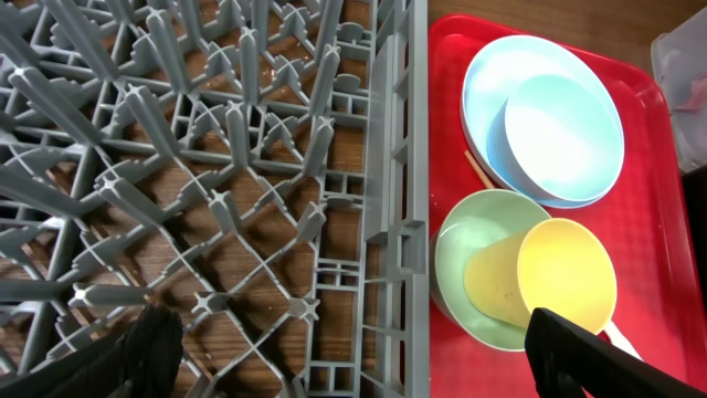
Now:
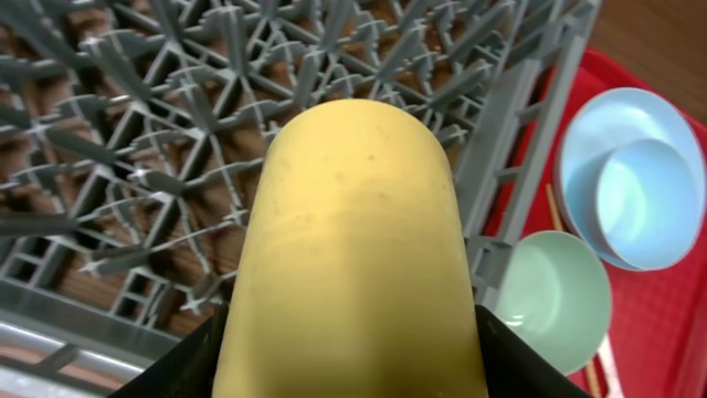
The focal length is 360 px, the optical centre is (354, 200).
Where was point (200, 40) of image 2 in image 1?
[37, 124]
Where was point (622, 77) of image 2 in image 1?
[495, 31]
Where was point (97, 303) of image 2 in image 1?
out of view
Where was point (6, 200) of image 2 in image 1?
out of view
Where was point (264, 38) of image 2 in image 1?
[111, 100]
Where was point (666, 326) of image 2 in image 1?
[638, 251]
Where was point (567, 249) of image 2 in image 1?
[504, 208]
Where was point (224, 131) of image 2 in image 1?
[95, 210]
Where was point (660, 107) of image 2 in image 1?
[542, 46]
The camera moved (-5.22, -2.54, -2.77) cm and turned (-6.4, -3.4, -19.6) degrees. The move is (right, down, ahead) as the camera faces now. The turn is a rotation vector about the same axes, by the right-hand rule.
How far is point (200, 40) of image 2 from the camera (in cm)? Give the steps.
Match in image 1: (37, 124)
Lens distortion: small
Without the rotation = (37, 124) rotated by (6.4, 3.4, 19.6) degrees = (109, -14)
Shift in x = 109 − 200 = -91 px
Pixels from centre = 109 − 354 = -245 px
Depth = (focal length × move right − pixels from centre × move ahead) ÷ shift = (360 × (-5.22) − (-245) × (-2.77)) ÷ (-91) = (-1879.2 − 678.65) ÷ (-91) = -2557.85 ÷ (-91) = 28.1 cm
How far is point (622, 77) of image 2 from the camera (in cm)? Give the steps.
Match in image 1: (495, 31)
Lens distortion: small
Without the rotation = (495, 31) rotated by (6.4, 3.4, 19.6) degrees = (589, 41)
Shift in y = 41 − 77 = -36 px
Pixels from centre = 41 − 200 = -159 px
Depth = (focal length × move down − pixels from centre × move ahead) ÷ shift = (360 × (-2.54) − (-159) × (-2.77)) ÷ (-36) = (-914.4 − 440.43) ÷ (-36) = -1354.83 ÷ (-36) = 37.6 cm
